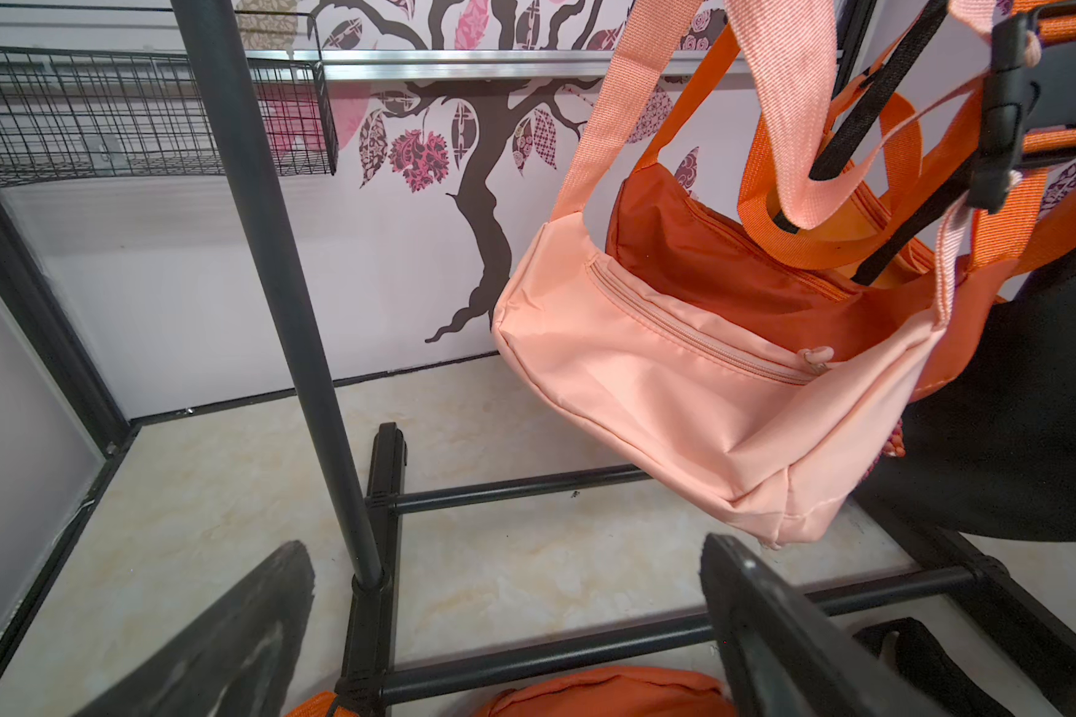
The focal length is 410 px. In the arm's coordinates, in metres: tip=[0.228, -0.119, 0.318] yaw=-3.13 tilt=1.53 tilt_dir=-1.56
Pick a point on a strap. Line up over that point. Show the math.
Strap: pixel (666, 3)
Going straight down, the gripper lands: below the image
Gap right in the image ≈ 0.098 m
Gap up in the image ≈ 0.239 m
Image right, in the arm's axes = (cos(yaw), sin(yaw)) = (cos(-3.13), sin(-3.13)) = (-1.000, -0.012)
Image up, in the arm's axes = (-sin(yaw), cos(yaw)) = (0.012, -1.000)
Move = gap right × image right + gap up × image up = 0.098 × (-1.000, -0.012) + 0.239 × (0.012, -1.000) = (-0.095, -0.240) m
Goal = tip + move = (0.228, -0.119) + (-0.095, -0.240) = (0.133, -0.359) m
Length of the move = √((-0.095)² + (-0.240)²) = 0.258 m
Already lined up (within 0.02 m)? 0.258 ≥ 0.02, so no
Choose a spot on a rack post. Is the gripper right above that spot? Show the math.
Rack post: pixel (211, 70)
Going straight down, the gripper lands: below the image
Gap right in the image ≈ -0.120 m
Gap up in the image ≈ 0.144 m
Image right, in the arm's axes = (cos(yaw), sin(yaw)) = (cos(-3.13), sin(-3.13)) = (-1.000, -0.012)
Image up, in the arm's axes = (-sin(yaw), cos(yaw)) = (0.012, -1.000)
Move = gap right × image right + gap up × image up = -0.120 × (-1.000, -0.012) + 0.144 × (0.012, -1.000) = (0.122, -0.143) m
Goal = tip + move = (0.228, -0.119) + (0.122, -0.143) = (0.350, -0.262) m
Length of the move = √(0.122² + (-0.143)²) = 0.188 m
Lined up (within 0.02 m)? 0.188 ≥ 0.02, so no
